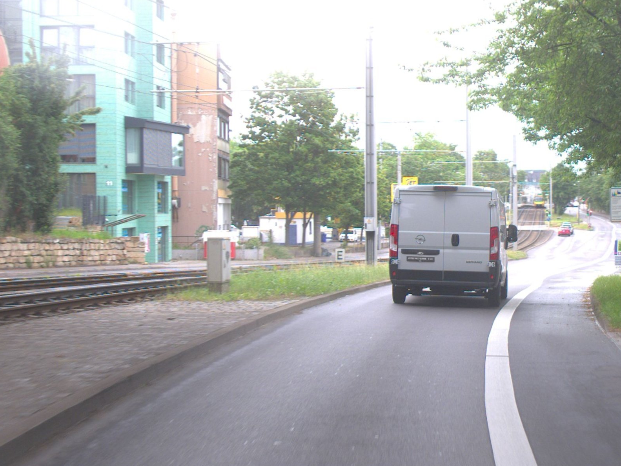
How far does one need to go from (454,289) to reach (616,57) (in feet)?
16.6

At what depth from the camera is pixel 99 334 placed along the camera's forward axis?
15794mm

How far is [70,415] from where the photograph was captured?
9.29m

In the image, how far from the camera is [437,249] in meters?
23.9

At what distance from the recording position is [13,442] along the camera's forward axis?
803 cm

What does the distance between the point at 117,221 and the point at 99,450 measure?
235ft

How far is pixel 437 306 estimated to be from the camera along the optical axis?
2394 cm

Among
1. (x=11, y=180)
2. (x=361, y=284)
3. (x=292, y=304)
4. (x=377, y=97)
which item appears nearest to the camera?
(x=292, y=304)

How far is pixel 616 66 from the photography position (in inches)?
945

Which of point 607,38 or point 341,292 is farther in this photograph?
point 341,292

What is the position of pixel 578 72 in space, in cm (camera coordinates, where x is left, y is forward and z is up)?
(-512, 2560, 303)

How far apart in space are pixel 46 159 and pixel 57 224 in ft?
10.3

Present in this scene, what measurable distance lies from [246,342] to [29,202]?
44.6 m

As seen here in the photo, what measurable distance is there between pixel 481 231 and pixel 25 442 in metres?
16.4

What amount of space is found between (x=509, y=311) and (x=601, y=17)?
5636 mm

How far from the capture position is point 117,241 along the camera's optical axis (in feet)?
216

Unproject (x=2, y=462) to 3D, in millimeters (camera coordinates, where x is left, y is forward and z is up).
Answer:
(1758, 7701, -1302)

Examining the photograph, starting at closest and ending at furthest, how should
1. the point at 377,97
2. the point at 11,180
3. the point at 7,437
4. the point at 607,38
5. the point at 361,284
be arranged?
1. the point at 7,437
2. the point at 607,38
3. the point at 361,284
4. the point at 377,97
5. the point at 11,180

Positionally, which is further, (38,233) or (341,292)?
(38,233)

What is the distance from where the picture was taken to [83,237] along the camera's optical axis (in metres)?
61.8

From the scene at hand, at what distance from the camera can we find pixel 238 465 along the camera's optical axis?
8079mm

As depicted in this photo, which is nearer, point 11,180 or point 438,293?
point 438,293

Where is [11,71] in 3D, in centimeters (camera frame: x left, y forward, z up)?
(1283, 5779, 688)
